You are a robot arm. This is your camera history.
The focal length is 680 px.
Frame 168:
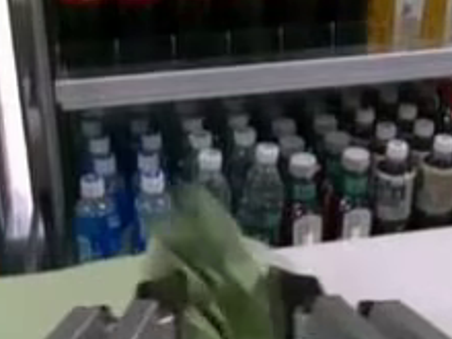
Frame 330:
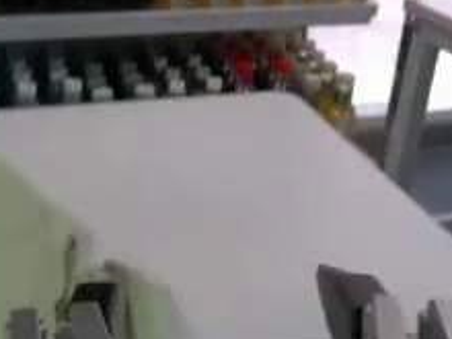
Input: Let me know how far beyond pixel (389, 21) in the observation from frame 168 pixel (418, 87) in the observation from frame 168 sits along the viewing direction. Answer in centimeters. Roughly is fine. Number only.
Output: 25
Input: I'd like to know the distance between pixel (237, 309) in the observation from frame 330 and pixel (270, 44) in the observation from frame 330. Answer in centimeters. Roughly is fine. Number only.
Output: 110
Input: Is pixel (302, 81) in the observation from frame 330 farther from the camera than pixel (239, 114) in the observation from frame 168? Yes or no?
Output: yes
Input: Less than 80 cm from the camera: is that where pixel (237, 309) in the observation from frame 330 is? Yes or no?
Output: yes
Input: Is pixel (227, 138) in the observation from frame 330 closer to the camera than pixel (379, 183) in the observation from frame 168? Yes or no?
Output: yes
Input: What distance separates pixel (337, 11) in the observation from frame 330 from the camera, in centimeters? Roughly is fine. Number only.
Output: 131
